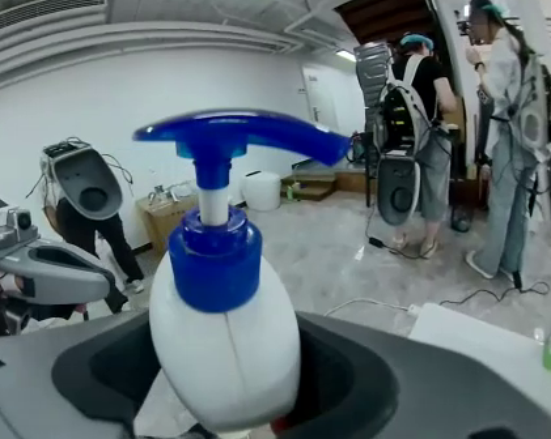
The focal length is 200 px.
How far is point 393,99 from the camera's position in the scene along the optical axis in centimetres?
107.0

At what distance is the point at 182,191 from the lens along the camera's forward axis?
1.75 metres

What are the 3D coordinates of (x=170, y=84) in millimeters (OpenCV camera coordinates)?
(-1280, -1810, 2031)

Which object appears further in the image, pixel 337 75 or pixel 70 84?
pixel 337 75

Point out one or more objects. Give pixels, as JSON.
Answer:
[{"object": "bottle", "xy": [225, 336]}]

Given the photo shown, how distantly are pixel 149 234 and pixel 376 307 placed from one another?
2140 millimetres

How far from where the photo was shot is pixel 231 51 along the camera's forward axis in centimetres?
257.5

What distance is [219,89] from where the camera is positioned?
2551mm

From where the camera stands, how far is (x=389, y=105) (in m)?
1.12

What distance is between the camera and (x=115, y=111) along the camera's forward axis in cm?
162.4

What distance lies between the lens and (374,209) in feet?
7.74

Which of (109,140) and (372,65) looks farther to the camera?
(372,65)

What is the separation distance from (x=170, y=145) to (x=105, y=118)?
34.56 inches

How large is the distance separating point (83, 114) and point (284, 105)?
3342 mm

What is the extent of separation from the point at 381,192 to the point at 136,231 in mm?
2560

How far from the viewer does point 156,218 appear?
4.852ft

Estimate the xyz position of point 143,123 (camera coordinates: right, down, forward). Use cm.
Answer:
(-154.1, -119.2, 188.5)

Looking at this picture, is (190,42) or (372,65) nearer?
(190,42)
